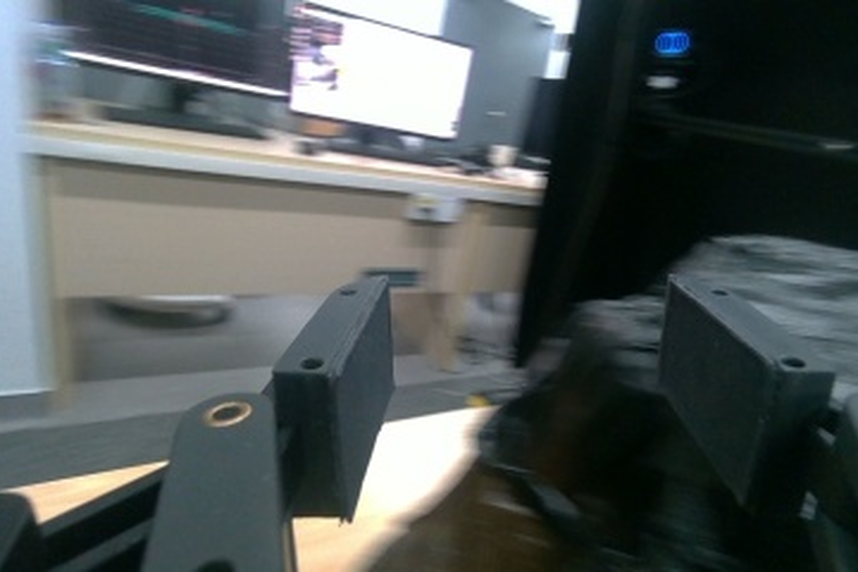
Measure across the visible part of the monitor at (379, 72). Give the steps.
True span ≈ 63.5 cm
Endpoints: (295, 56), (465, 89)
Span in pixels = √((465 − 295)² + (89 − 56)²) = 173 px
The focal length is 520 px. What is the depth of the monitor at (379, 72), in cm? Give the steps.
Distance = focal length × true span / span in pixels = 520 × 63.5 / 173 = 190.9 cm
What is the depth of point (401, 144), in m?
2.000
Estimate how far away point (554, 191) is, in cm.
161.8
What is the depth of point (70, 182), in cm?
119.8
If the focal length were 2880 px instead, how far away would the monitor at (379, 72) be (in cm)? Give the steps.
Distance = focal length × true span / span in pixels = 2880 × 63.5 / 173 = 1057.1 cm
